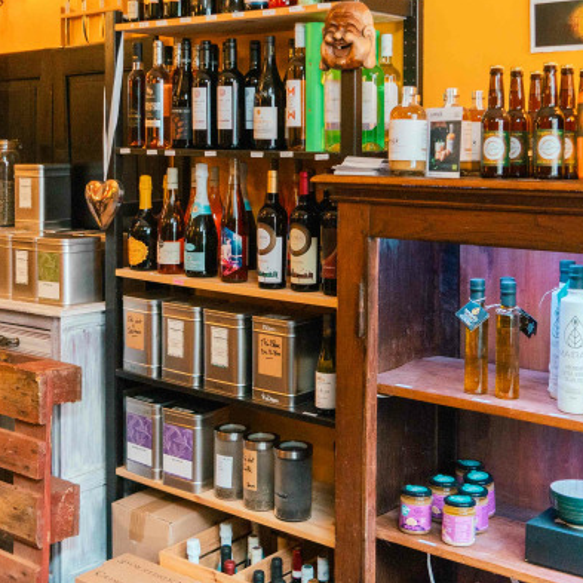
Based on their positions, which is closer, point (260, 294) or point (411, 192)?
point (411, 192)

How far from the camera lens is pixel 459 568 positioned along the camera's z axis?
2595 mm

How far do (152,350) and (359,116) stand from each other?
1.02 meters

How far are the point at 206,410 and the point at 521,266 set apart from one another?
106 cm

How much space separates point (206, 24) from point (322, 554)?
1.56 m

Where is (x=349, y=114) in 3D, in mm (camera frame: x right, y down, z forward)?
(144, -439, 2338)

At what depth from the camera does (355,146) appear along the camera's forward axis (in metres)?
2.35

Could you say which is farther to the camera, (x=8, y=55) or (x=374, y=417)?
(x=8, y=55)

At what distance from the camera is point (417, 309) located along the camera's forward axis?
2397 millimetres

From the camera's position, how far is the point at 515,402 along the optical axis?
6.77ft

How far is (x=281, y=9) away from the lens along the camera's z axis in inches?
97.4

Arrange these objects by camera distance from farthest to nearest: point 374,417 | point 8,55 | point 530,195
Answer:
1. point 8,55
2. point 374,417
3. point 530,195

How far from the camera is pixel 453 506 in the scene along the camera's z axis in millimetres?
2170

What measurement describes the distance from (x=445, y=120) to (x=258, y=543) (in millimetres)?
1381

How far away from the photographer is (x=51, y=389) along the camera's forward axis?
8.74 feet

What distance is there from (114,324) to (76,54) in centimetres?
112

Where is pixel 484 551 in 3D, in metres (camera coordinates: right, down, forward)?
(0.43, 0.58, 2.16)

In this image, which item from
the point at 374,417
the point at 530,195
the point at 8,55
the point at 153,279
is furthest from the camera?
the point at 8,55

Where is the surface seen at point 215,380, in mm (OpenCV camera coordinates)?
(-221, 258, 2753)

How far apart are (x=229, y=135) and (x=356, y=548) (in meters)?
1.19

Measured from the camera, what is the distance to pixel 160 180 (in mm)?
3088

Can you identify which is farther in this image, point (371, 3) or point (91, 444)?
point (91, 444)

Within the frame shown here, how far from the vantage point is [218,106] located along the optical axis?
2704 mm
